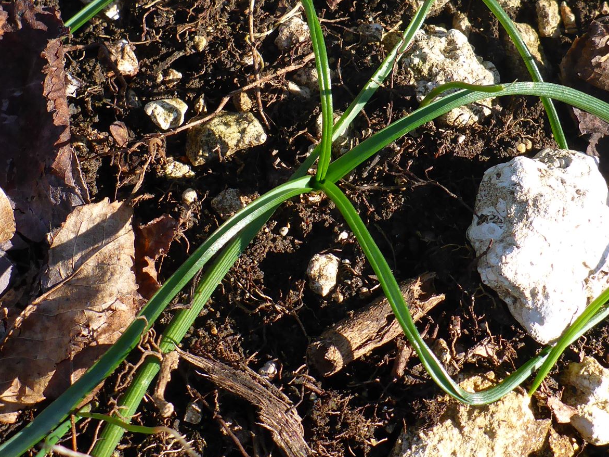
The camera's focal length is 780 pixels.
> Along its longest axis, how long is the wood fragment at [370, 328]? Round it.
0.03 m
